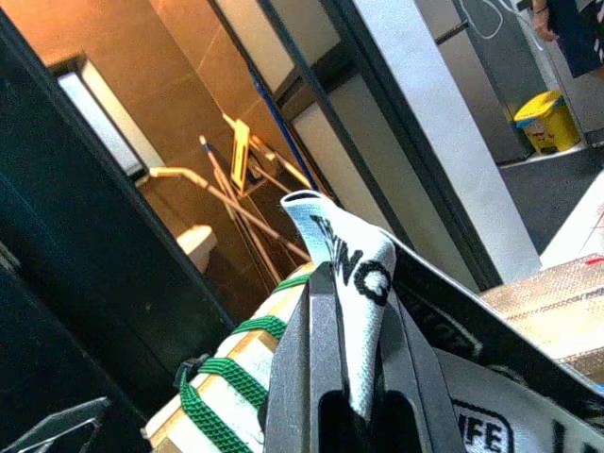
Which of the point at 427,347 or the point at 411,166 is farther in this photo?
the point at 411,166

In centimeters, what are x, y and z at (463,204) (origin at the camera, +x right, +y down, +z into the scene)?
(43.1, -4.5, 103.1)

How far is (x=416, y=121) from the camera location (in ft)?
3.183

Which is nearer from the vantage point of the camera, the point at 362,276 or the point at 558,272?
the point at 362,276

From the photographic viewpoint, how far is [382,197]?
0.954m

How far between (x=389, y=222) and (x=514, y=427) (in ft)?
2.893

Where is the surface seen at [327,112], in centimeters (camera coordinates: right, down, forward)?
(5.4, -26.0, 91.7)

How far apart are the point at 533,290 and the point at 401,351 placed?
3.493 ft

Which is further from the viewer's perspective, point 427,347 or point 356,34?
point 356,34

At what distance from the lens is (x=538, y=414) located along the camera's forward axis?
10.7cm

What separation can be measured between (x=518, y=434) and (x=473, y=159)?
1.066 m

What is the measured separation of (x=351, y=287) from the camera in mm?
73

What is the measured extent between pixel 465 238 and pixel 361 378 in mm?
1064

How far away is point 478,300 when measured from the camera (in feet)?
0.329

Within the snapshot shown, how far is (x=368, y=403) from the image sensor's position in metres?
0.064

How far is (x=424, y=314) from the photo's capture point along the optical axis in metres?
0.105

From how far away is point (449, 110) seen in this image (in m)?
1.033
